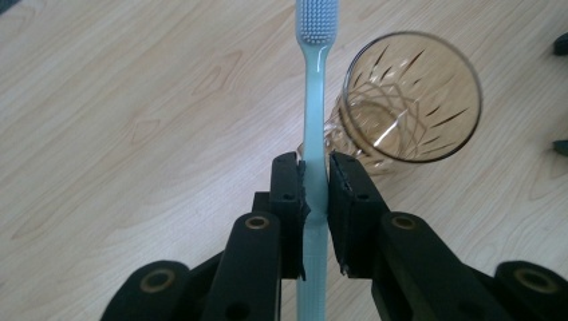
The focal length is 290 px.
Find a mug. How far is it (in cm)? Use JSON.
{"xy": [407, 100], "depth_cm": 23.7}
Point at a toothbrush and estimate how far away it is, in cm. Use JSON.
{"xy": [315, 100], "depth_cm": 10.5}
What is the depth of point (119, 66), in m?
0.27
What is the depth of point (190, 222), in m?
0.25
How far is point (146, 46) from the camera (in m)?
0.28
